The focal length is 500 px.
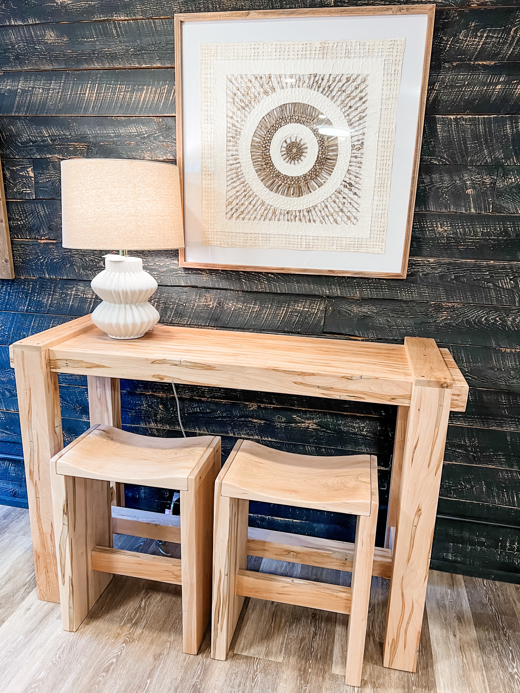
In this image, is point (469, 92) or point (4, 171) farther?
point (4, 171)

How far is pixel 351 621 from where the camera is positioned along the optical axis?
1438mm

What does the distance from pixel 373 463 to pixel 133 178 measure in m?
1.13

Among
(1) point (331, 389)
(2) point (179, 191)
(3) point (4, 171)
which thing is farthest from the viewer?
(3) point (4, 171)

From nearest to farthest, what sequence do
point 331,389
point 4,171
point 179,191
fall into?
point 331,389 → point 179,191 → point 4,171

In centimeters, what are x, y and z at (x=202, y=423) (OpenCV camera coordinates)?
(-23, 31, 203)

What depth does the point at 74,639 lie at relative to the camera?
1567mm

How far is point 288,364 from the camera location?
1.46m

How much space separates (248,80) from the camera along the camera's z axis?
1676 millimetres

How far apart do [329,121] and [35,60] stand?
1106mm

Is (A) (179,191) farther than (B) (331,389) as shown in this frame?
Yes

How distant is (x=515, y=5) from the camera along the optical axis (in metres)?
1.50

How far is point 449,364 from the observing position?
4.94ft

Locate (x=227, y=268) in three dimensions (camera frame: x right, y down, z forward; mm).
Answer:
(-120, -289, 1855)

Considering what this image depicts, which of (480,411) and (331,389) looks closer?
(331,389)

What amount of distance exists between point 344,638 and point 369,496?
593 mm

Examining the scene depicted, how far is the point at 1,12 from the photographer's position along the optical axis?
1.82 meters

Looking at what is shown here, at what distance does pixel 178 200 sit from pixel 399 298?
83 centimetres

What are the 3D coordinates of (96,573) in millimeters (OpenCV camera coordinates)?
(-557, 775, 1712)

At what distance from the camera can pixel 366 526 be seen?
53.4 inches

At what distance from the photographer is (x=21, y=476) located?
7.39 ft

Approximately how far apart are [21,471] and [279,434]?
1.19 m

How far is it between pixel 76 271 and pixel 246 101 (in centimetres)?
92
